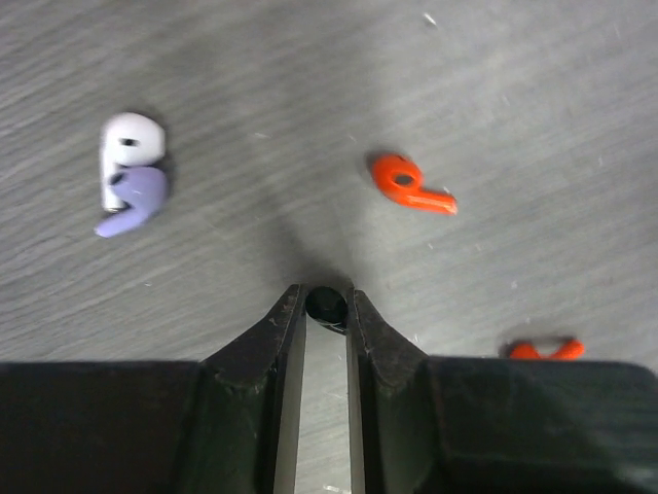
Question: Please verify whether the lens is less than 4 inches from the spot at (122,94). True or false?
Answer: False.

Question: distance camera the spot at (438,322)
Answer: About 16.1 centimetres.

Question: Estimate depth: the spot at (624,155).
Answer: About 13.6 centimetres.

